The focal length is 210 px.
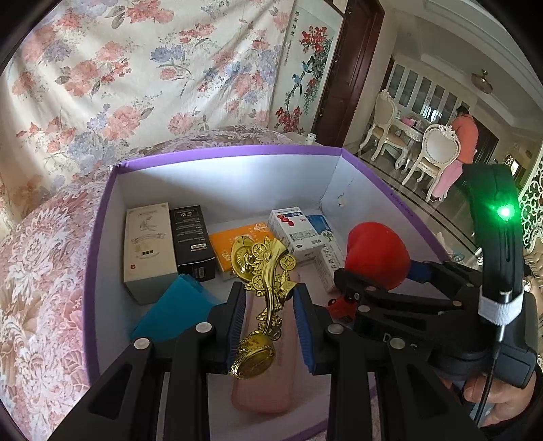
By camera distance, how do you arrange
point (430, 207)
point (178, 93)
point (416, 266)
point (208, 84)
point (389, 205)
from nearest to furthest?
point (416, 266) → point (389, 205) → point (178, 93) → point (208, 84) → point (430, 207)

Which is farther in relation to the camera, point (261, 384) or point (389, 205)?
point (389, 205)

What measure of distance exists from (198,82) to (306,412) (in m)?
0.870

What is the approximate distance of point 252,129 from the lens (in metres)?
0.574

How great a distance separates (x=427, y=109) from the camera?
276.3cm

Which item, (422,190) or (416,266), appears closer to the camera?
(416,266)

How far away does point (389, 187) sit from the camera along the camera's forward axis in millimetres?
216

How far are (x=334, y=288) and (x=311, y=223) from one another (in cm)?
9.3

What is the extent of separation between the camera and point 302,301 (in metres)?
0.099

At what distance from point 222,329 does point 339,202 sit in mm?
274

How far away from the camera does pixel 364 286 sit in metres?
0.132

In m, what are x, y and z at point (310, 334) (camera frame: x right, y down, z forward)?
(0.017, 0.040, 0.075)

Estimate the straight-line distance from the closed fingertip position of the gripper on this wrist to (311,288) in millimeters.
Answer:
124

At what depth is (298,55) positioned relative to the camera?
0.853m

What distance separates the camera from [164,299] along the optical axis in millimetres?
134

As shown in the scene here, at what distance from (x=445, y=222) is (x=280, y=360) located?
3.116 meters

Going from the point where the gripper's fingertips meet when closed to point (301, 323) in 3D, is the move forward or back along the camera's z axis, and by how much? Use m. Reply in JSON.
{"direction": "back", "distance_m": 0.039}

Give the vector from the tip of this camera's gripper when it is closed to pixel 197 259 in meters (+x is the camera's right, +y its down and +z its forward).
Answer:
(-0.068, -0.011, 0.063)

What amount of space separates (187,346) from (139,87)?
0.698 metres

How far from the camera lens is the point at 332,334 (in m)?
0.072

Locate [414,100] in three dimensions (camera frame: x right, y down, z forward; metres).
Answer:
(3.103, -2.838, 2.913)

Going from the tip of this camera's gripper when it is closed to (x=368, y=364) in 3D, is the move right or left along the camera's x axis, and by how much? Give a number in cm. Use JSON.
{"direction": "right", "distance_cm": 3.7}

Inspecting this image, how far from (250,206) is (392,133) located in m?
3.214

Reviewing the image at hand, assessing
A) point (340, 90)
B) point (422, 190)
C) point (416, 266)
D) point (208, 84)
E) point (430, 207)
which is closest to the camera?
point (416, 266)

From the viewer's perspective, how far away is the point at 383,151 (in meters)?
2.750

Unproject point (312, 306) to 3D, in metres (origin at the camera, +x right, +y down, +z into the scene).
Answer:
(0.021, 0.034, 0.094)

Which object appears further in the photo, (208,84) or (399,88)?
(399,88)
